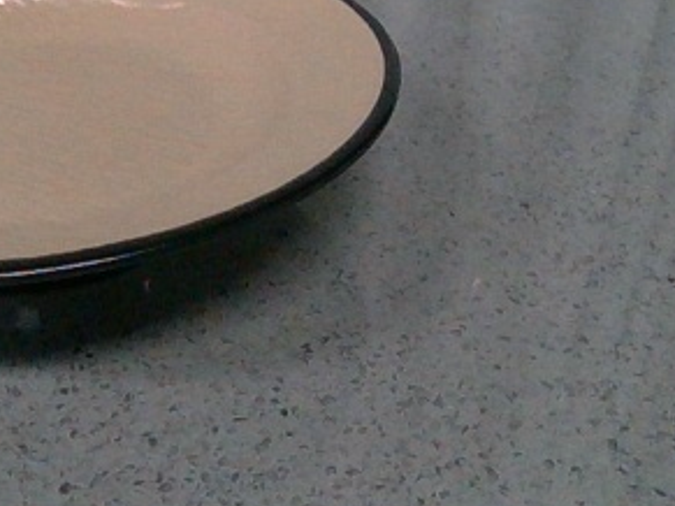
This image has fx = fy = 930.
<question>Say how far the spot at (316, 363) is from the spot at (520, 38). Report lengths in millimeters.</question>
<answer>Looks like 252 mm.</answer>
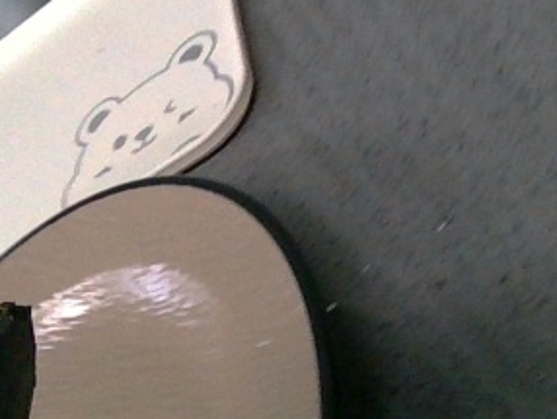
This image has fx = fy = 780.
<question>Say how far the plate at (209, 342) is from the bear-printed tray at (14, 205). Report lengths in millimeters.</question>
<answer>Looks like 242 mm.</answer>
